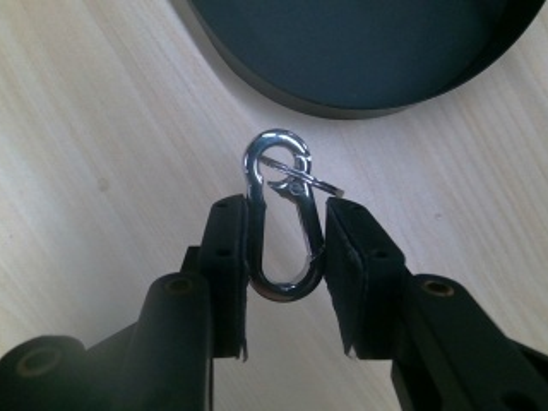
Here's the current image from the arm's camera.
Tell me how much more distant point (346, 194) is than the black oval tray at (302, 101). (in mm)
26 millimetres
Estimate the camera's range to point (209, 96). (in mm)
175 millimetres
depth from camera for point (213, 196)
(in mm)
178 millimetres
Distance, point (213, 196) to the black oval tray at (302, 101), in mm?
60 millimetres
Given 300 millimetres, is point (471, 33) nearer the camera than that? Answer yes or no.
yes
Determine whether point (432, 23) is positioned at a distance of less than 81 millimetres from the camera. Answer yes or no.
no
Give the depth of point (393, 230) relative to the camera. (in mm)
184 millimetres
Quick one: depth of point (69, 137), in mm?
173 millimetres
